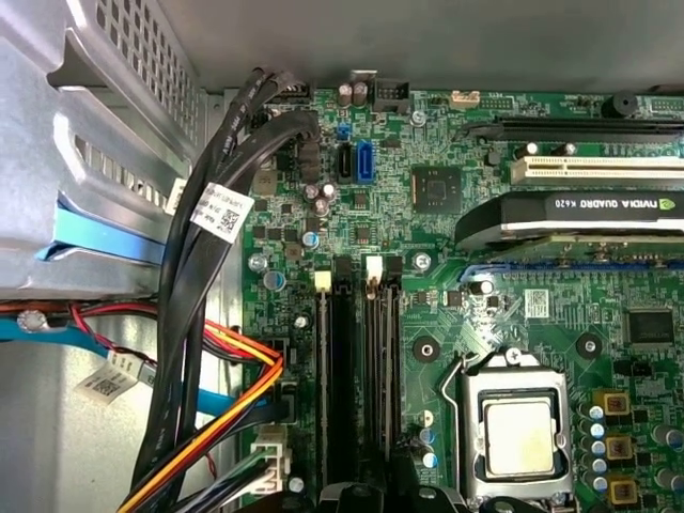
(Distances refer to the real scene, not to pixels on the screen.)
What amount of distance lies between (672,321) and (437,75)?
15.6 cm

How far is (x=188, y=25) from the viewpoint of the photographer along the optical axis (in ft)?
0.504

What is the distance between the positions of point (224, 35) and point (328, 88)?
52 millimetres

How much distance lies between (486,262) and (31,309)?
0.546 ft

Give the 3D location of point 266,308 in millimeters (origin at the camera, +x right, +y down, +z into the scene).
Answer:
(-32, 20, 183)

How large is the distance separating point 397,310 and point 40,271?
130mm

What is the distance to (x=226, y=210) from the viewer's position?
0.113 m

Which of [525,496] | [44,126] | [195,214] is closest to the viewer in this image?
[44,126]

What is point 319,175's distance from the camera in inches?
6.78

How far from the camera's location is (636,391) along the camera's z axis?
0.189 meters

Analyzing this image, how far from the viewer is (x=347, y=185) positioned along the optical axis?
7.42 inches

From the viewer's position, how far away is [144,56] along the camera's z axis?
0.130 metres

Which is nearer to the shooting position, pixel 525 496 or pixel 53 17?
pixel 53 17

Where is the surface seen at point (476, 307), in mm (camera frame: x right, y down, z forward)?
(60, 20, 188)

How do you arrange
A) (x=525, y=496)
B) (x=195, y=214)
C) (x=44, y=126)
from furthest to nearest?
1. (x=525, y=496)
2. (x=195, y=214)
3. (x=44, y=126)

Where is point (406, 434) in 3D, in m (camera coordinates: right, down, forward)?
(0.028, 0.074, 0.180)

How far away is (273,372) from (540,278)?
4.93 inches

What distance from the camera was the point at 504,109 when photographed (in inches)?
7.74

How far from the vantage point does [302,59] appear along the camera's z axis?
17.6cm

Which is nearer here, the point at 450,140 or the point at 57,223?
the point at 57,223

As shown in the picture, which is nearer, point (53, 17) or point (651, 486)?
point (53, 17)

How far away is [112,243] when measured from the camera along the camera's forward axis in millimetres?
107

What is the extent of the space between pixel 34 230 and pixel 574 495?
216 mm
